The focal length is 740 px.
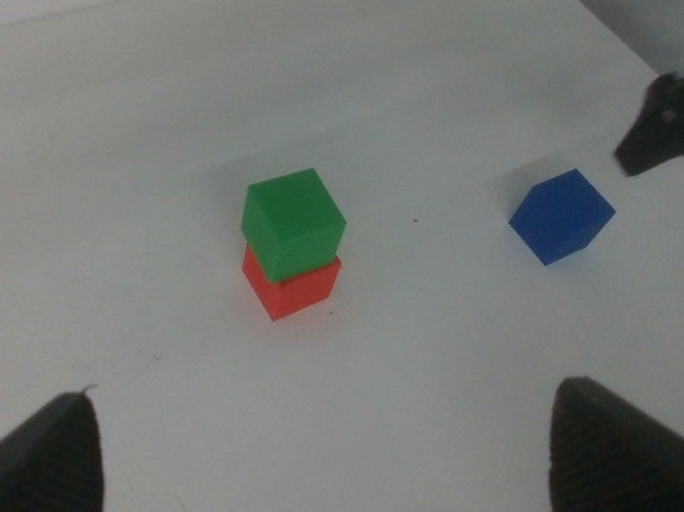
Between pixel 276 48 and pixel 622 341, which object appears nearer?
pixel 622 341

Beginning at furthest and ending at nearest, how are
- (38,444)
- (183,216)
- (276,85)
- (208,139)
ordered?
(276,85) > (208,139) > (183,216) > (38,444)

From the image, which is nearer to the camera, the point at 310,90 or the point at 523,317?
the point at 523,317

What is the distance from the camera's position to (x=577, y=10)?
79.3cm

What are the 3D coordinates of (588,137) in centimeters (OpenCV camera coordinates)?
(22.6, -10.9, 69.1)

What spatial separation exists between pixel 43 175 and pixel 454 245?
1.088 feet

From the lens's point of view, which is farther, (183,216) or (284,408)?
(183,216)

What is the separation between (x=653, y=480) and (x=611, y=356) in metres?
0.508

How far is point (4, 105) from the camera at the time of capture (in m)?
0.606

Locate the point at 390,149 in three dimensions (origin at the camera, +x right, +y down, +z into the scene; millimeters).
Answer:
(43, -93, 646)

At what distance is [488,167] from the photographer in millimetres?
652

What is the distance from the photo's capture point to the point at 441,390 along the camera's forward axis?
0.528 m

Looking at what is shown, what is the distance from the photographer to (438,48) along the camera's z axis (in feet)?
2.389

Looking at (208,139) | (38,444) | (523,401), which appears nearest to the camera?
(38,444)

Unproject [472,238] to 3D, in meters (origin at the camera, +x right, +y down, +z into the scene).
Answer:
(0.106, -0.014, 0.606)

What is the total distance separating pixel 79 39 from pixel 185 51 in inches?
3.74

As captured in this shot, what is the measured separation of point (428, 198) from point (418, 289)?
9.2cm

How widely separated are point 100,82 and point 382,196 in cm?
26.6

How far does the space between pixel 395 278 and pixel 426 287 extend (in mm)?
25

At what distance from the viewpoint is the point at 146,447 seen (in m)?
0.470

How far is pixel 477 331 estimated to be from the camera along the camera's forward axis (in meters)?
0.559

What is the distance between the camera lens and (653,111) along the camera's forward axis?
466 mm

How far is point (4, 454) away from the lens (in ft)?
0.302
